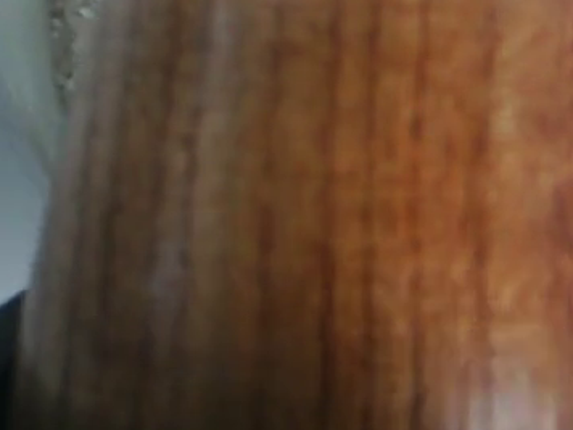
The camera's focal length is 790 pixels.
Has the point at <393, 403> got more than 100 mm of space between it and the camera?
no

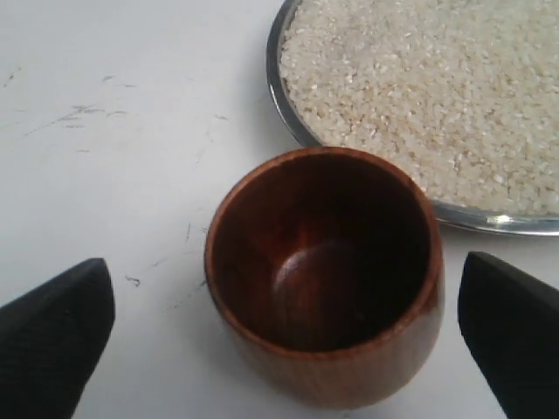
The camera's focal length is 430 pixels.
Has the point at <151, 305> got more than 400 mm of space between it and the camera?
no

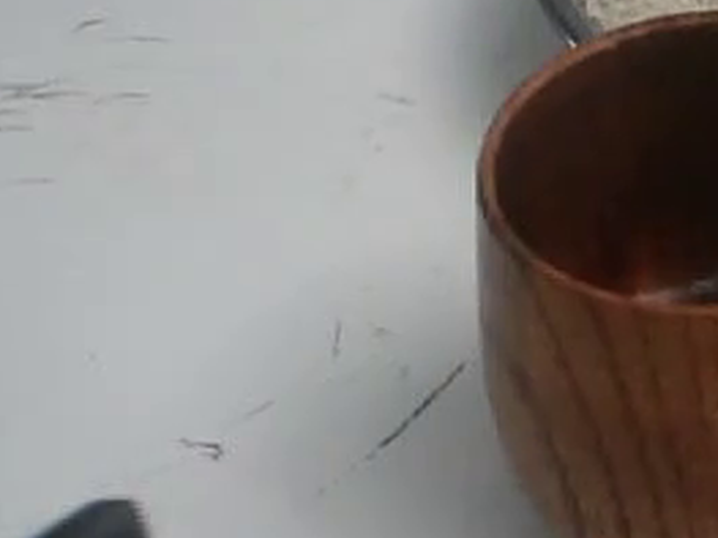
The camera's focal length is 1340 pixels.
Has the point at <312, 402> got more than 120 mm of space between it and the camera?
yes

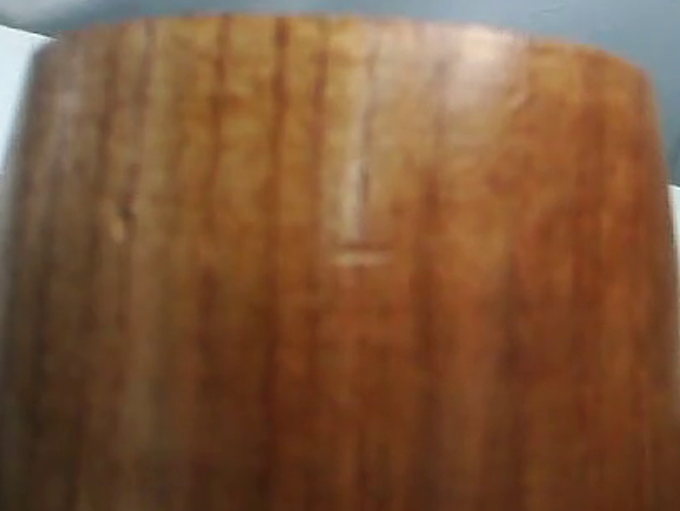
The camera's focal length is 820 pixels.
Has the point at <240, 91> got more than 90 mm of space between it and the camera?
no

